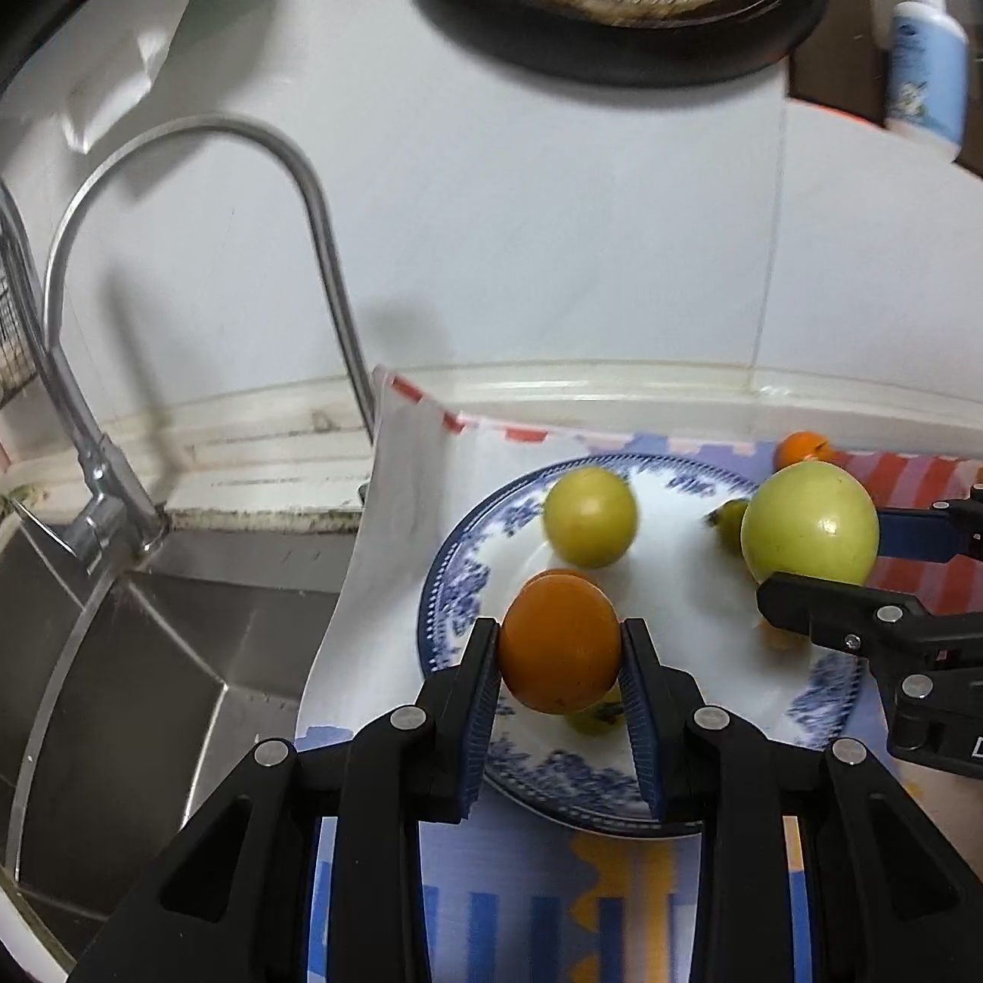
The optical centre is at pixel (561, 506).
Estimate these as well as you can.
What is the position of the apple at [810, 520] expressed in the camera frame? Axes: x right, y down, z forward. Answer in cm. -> (7.6, 0.2, 12.7)
